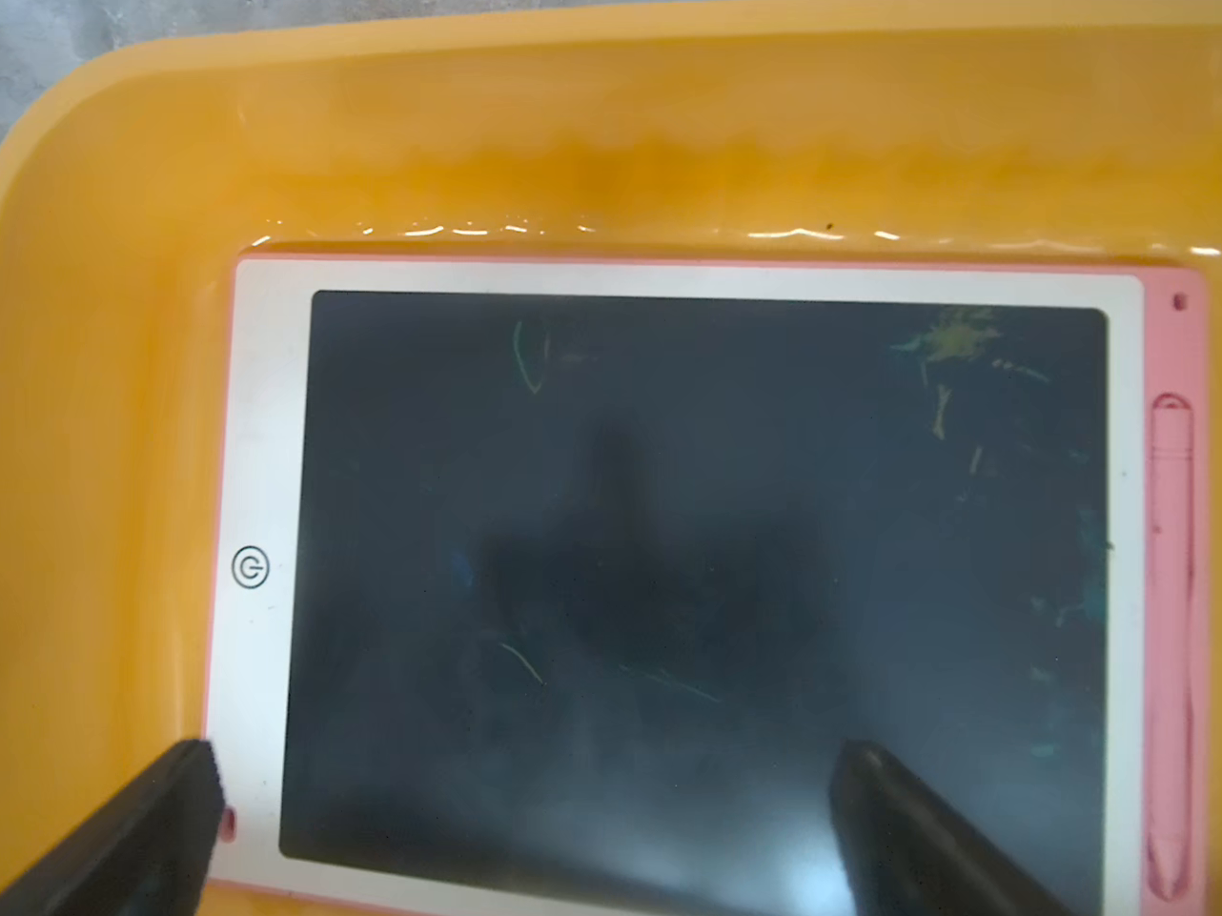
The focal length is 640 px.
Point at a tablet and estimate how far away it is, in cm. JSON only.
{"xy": [906, 519], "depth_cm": 17.1}
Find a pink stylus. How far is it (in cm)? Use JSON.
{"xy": [1173, 417], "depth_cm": 16.6}
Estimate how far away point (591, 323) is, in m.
0.190
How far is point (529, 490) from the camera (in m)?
0.189
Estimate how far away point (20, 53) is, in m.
0.234
